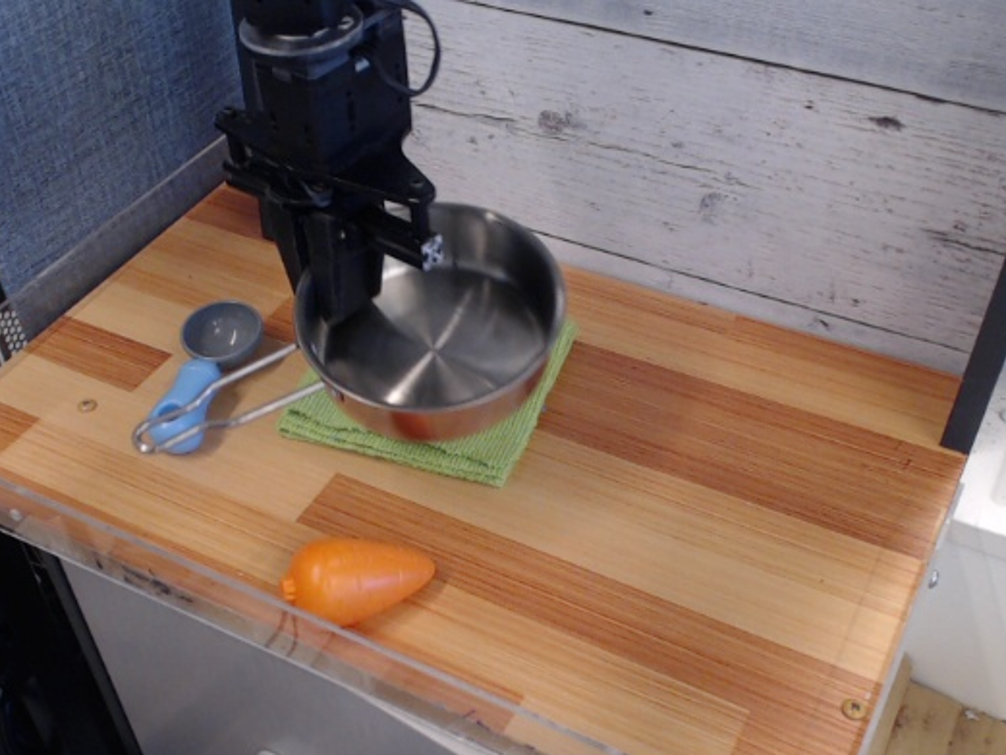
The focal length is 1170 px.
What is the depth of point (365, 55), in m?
0.390
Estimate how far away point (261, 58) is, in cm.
37.1
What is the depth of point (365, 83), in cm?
39.5
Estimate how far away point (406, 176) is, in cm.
39.5
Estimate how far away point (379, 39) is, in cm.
39.2
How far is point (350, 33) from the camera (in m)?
0.373
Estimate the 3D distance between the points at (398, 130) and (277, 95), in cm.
4.7
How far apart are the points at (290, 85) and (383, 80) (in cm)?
3.5
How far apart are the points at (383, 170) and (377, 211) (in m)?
0.019
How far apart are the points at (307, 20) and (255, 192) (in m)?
0.089
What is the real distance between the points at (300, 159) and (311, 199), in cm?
2.2
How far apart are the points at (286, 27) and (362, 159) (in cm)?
5.2
